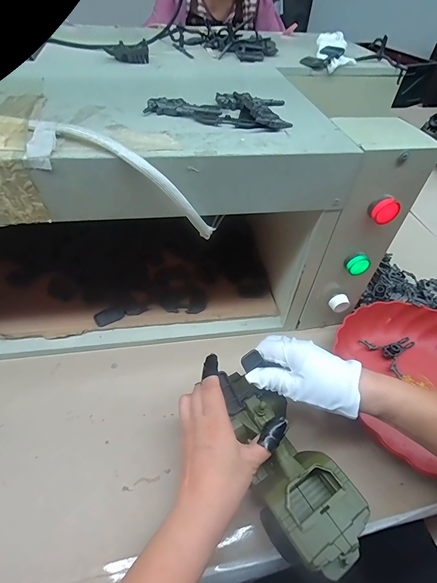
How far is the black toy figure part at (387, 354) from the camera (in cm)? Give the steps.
Edge pixels: (360, 339), (402, 378)
Physical size: about 8.7 cm
Size in pixels = sqrt((402 - 360)^2 + (378 - 339)^2) = 57 px
Focal length: about 310 px
Depth = focal length * physical size / size in pixels = 310 * 8.7 / 57 = 47.3 cm
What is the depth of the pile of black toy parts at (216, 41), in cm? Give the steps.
Edge pixels: (172, 43), (275, 43)
Physical size: about 18.0 cm
Size in pixels = 275 - 172 = 103 px
Depth = focal length * physical size / size in pixels = 310 * 18.0 / 103 = 54.2 cm
